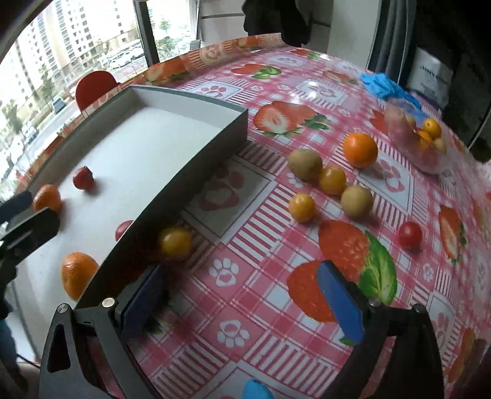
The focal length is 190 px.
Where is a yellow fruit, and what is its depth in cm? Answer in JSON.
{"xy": [175, 242], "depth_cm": 10.8}
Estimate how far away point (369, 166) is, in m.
0.155
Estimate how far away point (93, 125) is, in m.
0.184
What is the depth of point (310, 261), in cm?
11.6
